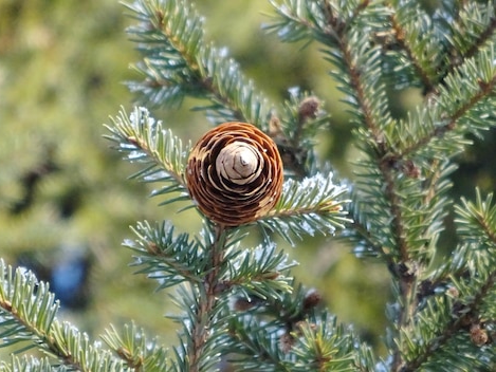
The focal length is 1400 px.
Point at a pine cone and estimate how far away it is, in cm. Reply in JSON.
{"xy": [235, 173], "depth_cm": 47.4}
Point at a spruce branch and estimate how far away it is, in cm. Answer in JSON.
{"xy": [151, 151], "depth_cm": 49.7}
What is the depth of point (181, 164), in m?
0.500
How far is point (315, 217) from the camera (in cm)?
48.8
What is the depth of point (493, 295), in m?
0.503
